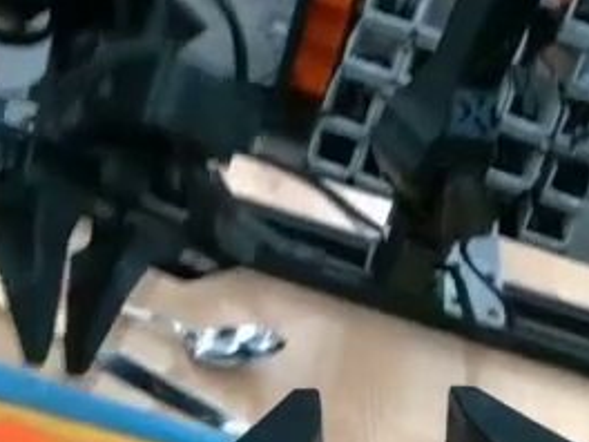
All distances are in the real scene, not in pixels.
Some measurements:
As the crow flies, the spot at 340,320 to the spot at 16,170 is 30 cm.
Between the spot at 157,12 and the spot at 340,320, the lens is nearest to the spot at 157,12.
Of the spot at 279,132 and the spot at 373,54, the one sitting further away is the spot at 279,132.
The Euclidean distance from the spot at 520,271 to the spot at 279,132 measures 196 cm.
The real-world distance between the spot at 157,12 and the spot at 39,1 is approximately 5 cm.
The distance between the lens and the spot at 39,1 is 34 cm.
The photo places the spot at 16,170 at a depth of 30 cm.
